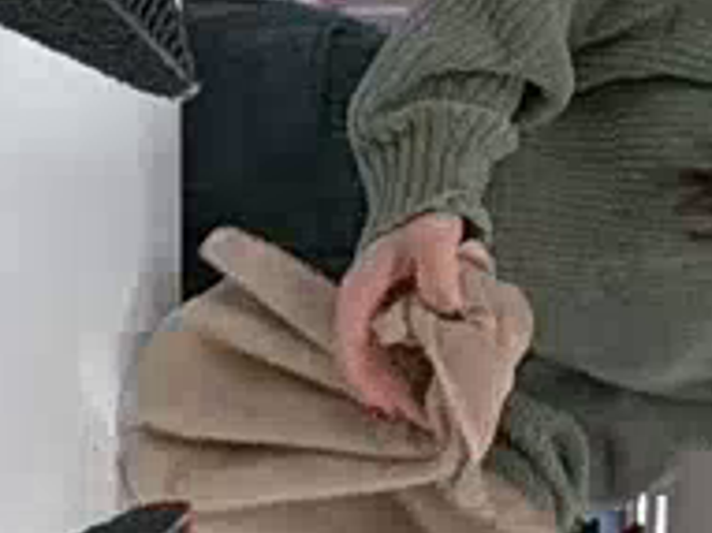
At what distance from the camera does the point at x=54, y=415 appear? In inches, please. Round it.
It's roughly 19 in from the lens.
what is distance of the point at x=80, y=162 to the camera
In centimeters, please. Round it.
It's roughly 51 cm from the lens.
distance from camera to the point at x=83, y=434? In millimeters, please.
It's about 517 mm away.
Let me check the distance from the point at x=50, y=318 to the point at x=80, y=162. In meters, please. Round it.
The distance is about 0.09 m.
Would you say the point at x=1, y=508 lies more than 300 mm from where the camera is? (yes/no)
yes
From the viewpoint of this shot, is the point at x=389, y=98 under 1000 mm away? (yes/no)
yes
